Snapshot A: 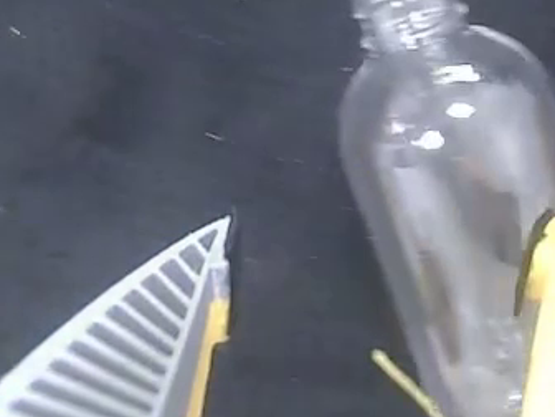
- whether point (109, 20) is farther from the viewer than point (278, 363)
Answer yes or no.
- No
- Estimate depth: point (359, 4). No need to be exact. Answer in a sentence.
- It's roughly 15cm from the lens.
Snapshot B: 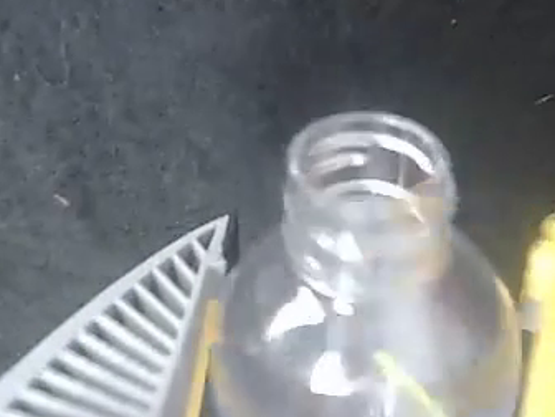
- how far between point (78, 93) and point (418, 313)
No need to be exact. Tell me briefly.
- Roughly 8cm.
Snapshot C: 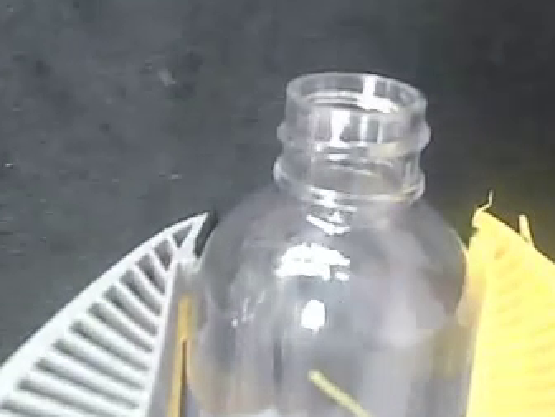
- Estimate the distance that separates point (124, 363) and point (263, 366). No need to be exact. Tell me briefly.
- 2cm
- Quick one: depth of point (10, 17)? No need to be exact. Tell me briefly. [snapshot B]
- Around 14cm.
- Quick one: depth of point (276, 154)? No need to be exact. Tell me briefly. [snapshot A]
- Somewhere near 17cm.
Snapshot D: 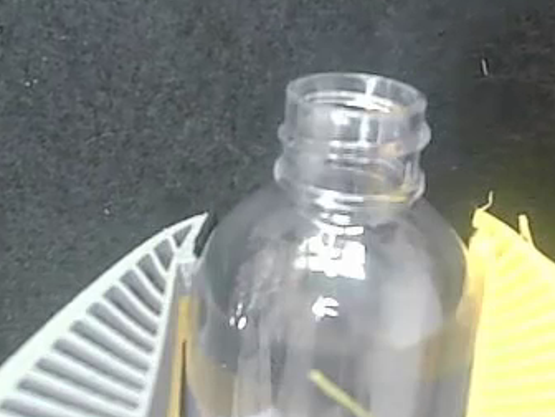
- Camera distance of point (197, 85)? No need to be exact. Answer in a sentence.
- Its depth is about 15cm.
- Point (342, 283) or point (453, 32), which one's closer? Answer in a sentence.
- That would be point (342, 283).
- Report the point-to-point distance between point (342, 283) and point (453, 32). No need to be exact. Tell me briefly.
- Just about 6cm.
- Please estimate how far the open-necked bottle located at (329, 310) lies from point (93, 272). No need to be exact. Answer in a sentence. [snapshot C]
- It's about 8cm.
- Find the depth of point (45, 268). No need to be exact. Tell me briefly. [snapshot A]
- 18cm or so.
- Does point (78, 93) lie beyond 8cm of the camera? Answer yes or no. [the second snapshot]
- Yes
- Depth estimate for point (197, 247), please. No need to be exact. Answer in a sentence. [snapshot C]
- The camera is 12cm from point (197, 247).
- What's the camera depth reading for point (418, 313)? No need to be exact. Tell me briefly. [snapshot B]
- Somewhere near 11cm.
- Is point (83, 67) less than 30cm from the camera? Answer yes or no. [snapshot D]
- Yes
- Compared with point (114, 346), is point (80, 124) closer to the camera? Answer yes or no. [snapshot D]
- No
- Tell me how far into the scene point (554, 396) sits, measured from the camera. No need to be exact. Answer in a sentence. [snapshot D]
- It's roughly 9cm from the lens.
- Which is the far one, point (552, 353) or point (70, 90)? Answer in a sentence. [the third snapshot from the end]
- It's point (70, 90).
